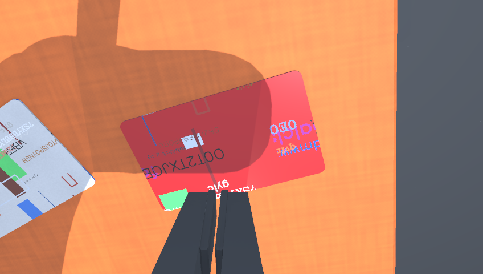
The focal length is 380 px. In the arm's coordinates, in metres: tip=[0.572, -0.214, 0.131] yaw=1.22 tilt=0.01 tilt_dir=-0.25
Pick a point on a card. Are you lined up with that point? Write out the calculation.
Card: at (228, 141)
Going straight down, the gripper lands at: (226, 130)
Gap right in the image ≈ 0.001 m
Gap up in the image ≈ -0.006 m
Image right, in the arm's axes = (cos(yaw), sin(yaw)) = (cos(1.22), sin(1.22)) = (0.344, 0.939)
Image up, in the arm's axes = (-sin(yaw), cos(yaw)) = (-0.939, 0.344)
Move = gap right × image right + gap up × image up = 0.001 × (0.344, 0.939) + (-0.006) × (-0.939, 0.344) = (0.006, -0.001) m
Goal = tip + move = (0.572, -0.214) + (0.006, -0.001) = (0.578, -0.215) m
Length of the move = √(0.006² + (-0.001)²) = 0.006 m
Lined up (within 0.02 m)? 0.006 < 0.02, so yes
